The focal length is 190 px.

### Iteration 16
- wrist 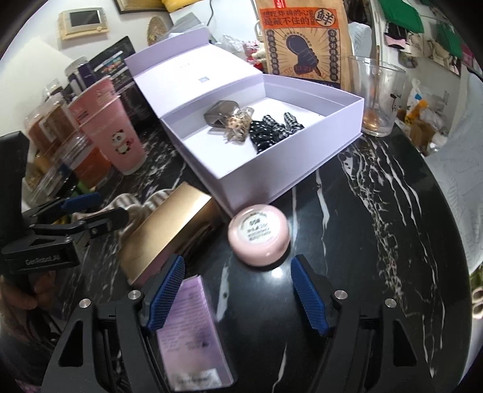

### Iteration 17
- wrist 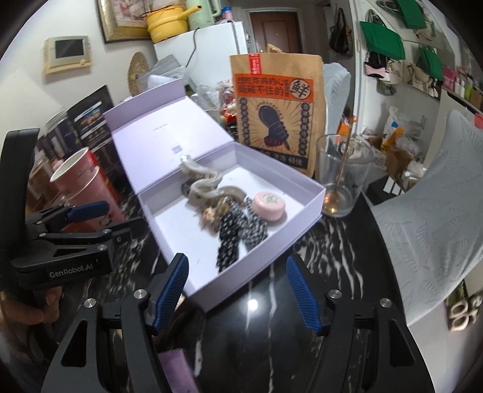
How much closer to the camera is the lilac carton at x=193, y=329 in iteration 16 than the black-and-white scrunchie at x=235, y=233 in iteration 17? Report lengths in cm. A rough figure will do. 14
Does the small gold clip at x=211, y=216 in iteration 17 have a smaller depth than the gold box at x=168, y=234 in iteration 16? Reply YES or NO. NO
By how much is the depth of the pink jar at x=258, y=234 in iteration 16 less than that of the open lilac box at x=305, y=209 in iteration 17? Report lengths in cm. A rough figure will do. 9
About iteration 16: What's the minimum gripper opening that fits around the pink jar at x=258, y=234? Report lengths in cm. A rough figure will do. 5
